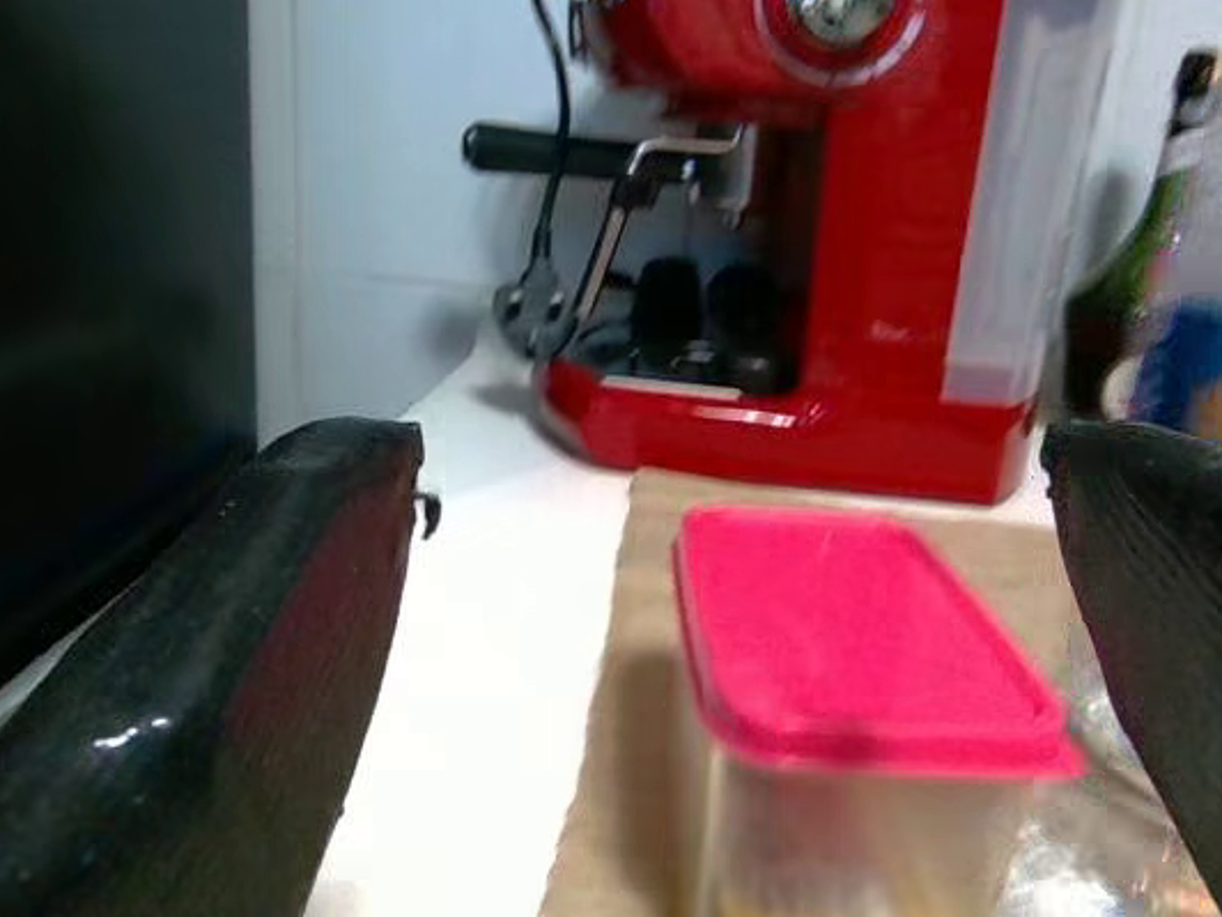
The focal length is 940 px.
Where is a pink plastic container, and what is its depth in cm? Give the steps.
Location: (874, 734)
Edge pixels: (685, 712), (1062, 712)
Size in the image = 1062 - 685 = 377 px
Physical size ≈ 6.2 cm
Distance from the camera = focal length · physical size / size in the image = 940 · 6.2 / 377 = 15.5 cm
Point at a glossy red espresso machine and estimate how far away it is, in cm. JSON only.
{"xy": [883, 54], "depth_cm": 41.1}
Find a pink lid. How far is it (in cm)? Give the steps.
Location: (841, 651)
Edge pixels: (682, 631), (1021, 653)
Size in the image = √((1021 - 682)² + (653 - 631)²) = 340 px
Physical size ≈ 6.1 cm
Distance from the camera = focal length · physical size / size in the image = 940 · 6.1 / 340 = 16.9 cm
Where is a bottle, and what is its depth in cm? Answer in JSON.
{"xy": [1103, 309], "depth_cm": 54.7}
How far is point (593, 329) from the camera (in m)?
0.562
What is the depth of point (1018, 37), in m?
0.412
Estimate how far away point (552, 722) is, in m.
0.243
